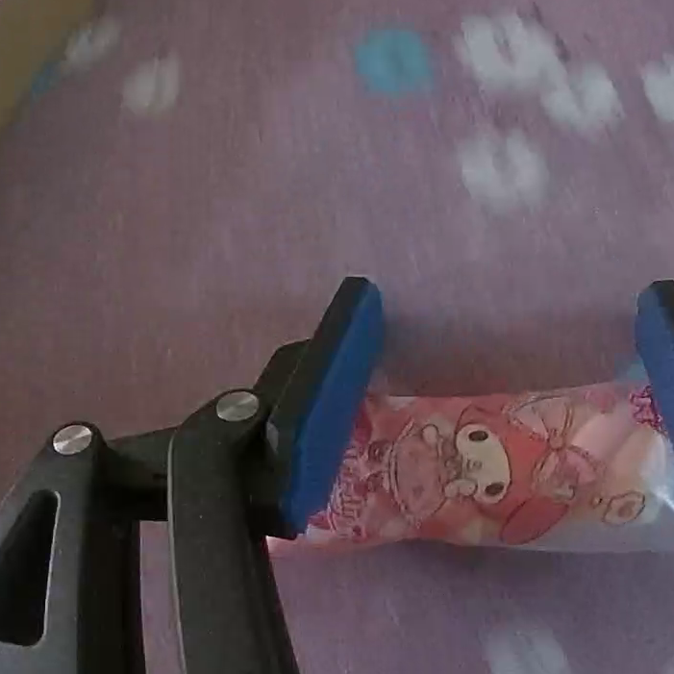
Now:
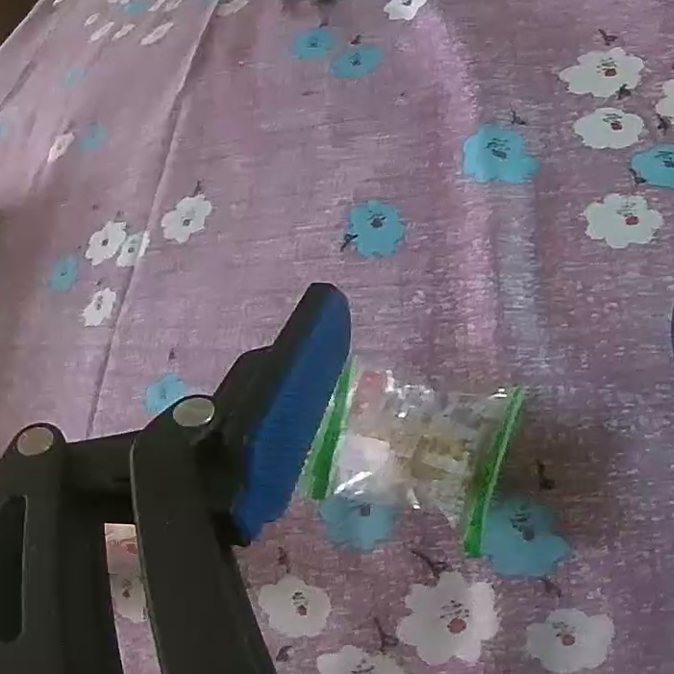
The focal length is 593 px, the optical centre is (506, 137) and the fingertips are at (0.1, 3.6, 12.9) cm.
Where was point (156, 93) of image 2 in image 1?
out of view
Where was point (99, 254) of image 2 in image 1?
[493, 66]
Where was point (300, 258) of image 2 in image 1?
out of view
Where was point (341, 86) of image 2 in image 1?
out of view
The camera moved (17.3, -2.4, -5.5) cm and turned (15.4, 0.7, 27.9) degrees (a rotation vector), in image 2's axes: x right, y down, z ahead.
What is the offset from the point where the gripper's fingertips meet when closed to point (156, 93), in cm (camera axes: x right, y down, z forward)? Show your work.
Match in image 1: out of view, so can't triangulate
Depth: about 27.5 cm
Right of the camera: about -18.6 cm
Down from the camera: about -2.4 cm
Offset = (right, down, depth) - fingertips = (-18.6, -2.4, 27.5) - (0.1, 3.6, 12.9) = (-18.7, -6.0, 14.6) cm
Between the fingers? no
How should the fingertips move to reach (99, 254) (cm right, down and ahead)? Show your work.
Match in image 1: (493, 66)
Lens distortion: too large to triangulate
Depth: about 20.9 cm
Right of the camera: about -17.6 cm
Down from the camera: about 5.0 cm
Offset = (right, down, depth) - fingertips = (-17.6, 5.0, 20.9) - (0.1, 3.6, 12.9) = (-17.7, 1.4, 8.0) cm
Between the fingers? no
